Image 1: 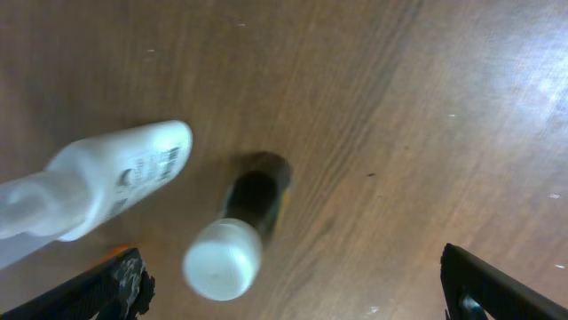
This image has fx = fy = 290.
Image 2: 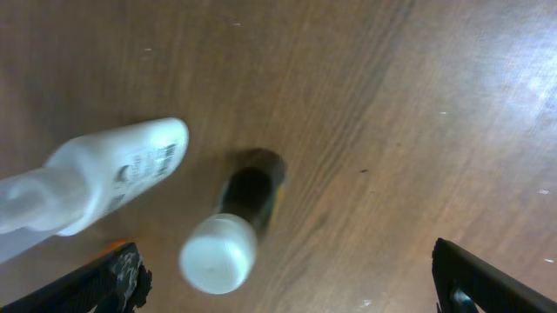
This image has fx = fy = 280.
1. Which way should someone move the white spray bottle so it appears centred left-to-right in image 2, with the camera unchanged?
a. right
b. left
a
